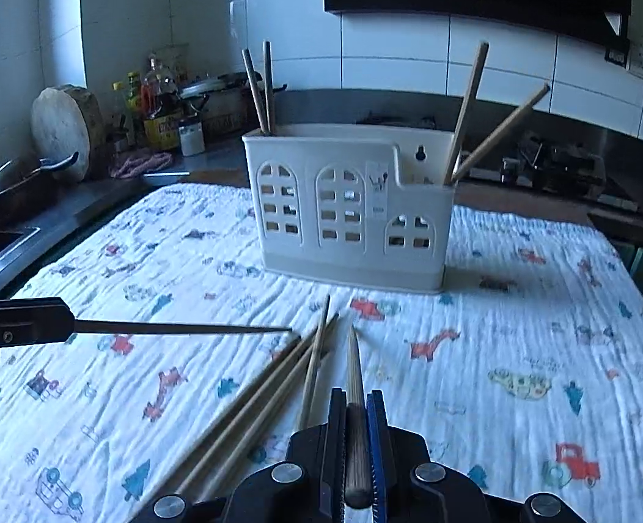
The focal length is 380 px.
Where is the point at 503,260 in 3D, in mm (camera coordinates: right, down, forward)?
(210, -5, 402)

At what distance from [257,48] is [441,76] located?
2.028 feet

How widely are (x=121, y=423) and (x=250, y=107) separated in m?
1.156

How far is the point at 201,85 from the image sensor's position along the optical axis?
1.039m

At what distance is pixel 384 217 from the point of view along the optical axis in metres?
0.324

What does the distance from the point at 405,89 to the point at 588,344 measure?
101.3 centimetres

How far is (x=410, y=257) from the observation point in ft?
1.108

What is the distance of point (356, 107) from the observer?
1133 mm

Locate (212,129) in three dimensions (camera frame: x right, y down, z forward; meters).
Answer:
(-0.344, -0.419, 1.100)

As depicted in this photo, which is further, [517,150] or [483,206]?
[517,150]

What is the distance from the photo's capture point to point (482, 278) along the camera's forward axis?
37.0 cm

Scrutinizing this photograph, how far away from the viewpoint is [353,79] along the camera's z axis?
1.112m

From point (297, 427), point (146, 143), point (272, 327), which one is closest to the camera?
point (297, 427)

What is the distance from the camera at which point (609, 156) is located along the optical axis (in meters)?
0.904

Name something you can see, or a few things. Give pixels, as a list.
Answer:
- pan (16, 178)

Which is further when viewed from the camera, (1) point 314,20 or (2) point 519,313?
(1) point 314,20

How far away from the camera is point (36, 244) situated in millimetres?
608

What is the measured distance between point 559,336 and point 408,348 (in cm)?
14.6
